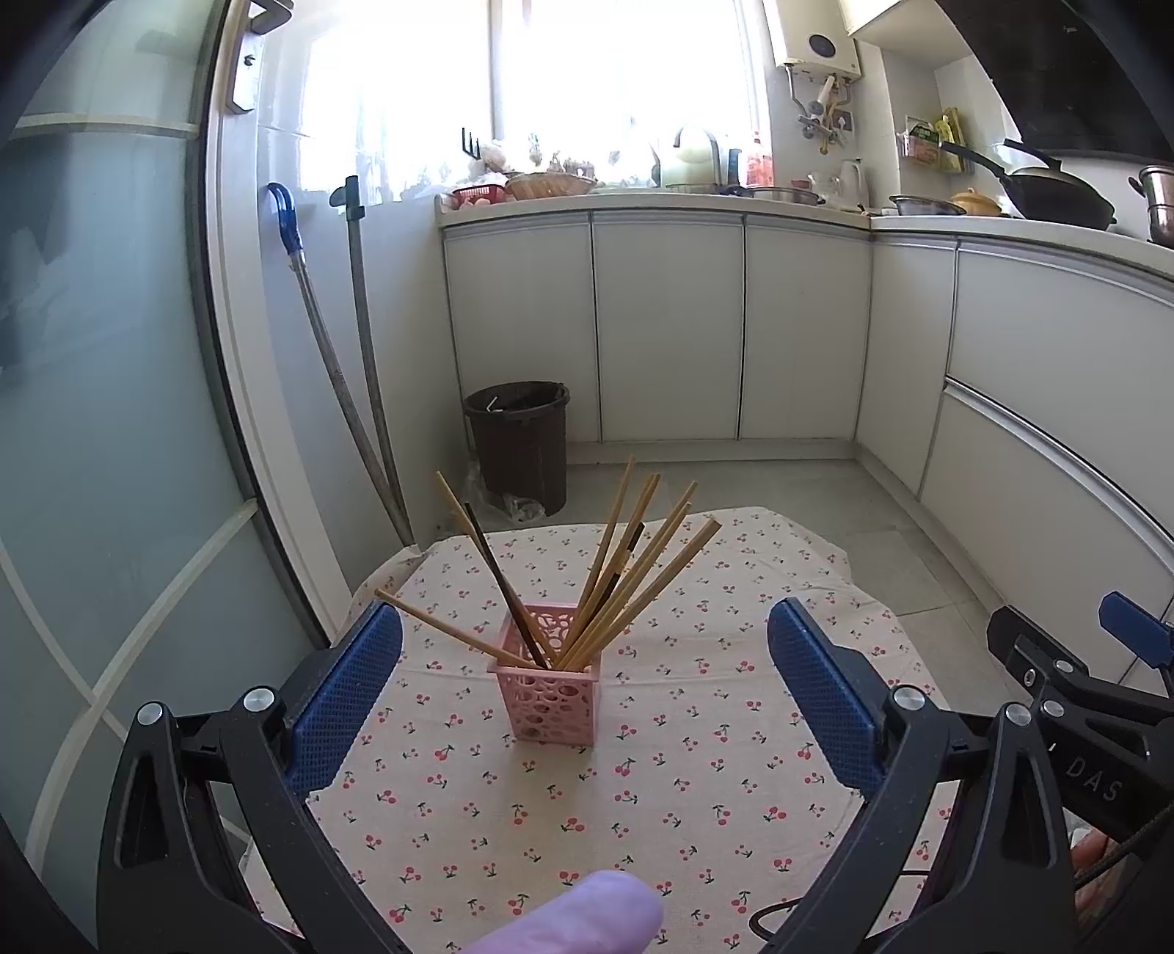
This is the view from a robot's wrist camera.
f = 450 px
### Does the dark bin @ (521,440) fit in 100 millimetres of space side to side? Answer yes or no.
No.

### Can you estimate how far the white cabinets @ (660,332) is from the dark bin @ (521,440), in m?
Around 0.484 metres.

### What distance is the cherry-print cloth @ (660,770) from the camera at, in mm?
Around 302 millimetres.

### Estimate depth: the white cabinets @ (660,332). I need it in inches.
Around 45.6 inches.

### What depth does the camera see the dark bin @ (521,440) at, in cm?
Around 101.5 centimetres.

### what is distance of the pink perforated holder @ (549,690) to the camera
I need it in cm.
Around 29.6 centimetres.

